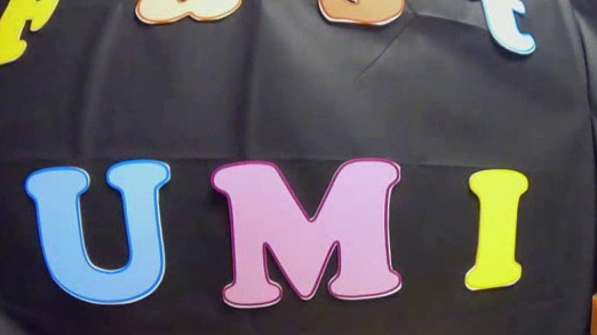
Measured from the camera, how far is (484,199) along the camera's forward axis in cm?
72.2

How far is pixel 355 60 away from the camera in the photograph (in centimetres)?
75.9

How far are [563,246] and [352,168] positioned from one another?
584 mm

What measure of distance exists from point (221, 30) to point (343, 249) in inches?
23.16

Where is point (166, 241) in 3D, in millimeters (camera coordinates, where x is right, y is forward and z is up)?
(-270, 687, -157)

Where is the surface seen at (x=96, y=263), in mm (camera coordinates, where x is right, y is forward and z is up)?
(-435, 660, -203)

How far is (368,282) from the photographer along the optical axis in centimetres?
68.6

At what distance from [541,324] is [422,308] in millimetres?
349

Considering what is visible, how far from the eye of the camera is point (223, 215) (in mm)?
693

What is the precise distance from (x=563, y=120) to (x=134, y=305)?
1149 millimetres

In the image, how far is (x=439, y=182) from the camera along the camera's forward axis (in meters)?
0.728

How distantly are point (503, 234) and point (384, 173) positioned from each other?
1.061ft

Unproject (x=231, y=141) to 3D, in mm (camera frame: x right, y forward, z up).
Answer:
(-132, 707, 59)

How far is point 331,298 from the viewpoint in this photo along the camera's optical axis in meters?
0.692

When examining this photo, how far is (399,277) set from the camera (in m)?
0.695

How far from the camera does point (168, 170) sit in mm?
692

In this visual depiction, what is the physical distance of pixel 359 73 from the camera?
2.473ft

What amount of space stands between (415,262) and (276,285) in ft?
0.963
